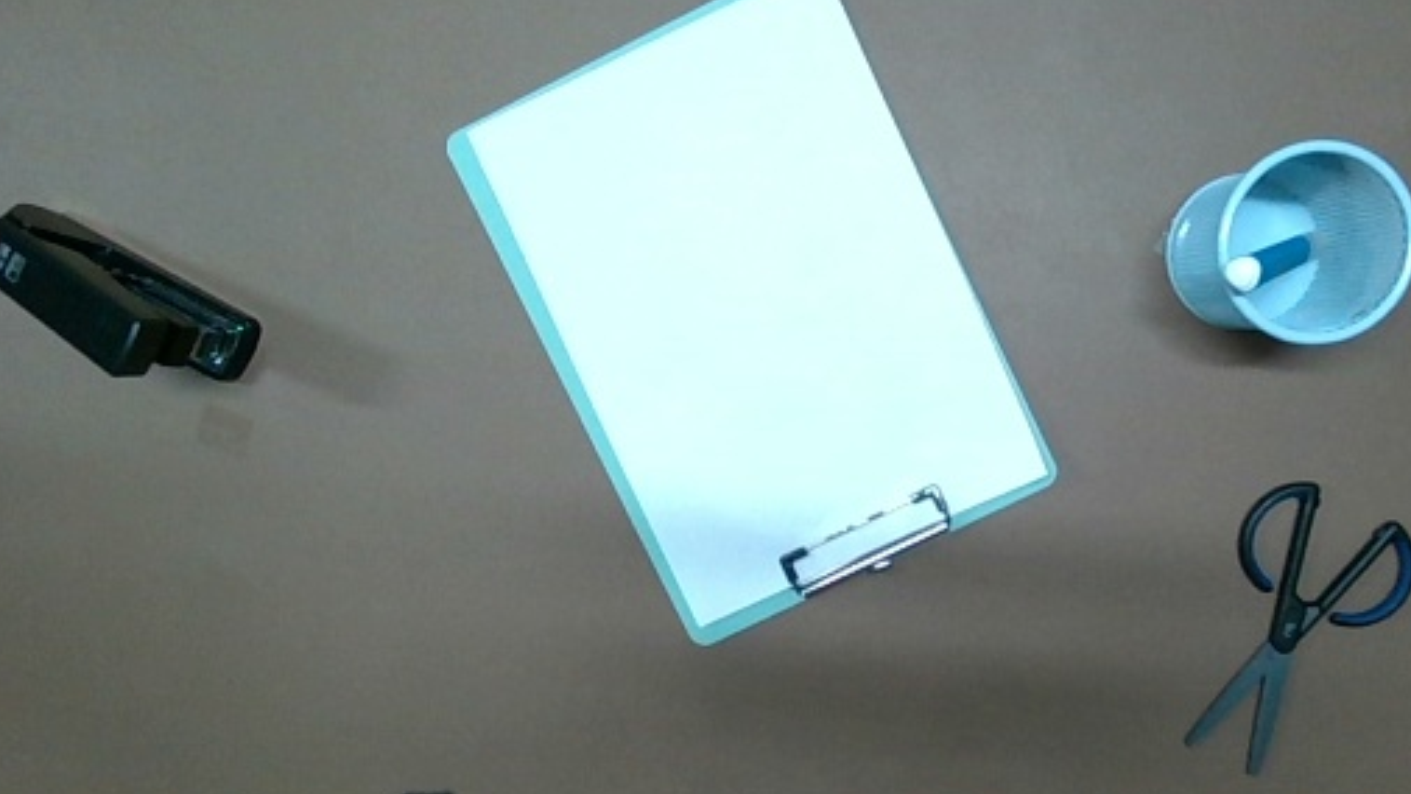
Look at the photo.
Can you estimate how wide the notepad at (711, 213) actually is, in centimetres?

22.0 centimetres

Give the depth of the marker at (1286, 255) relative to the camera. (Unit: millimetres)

553 millimetres

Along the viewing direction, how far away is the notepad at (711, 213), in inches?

22.8 inches

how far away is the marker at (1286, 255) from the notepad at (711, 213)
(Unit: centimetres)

30.1 centimetres

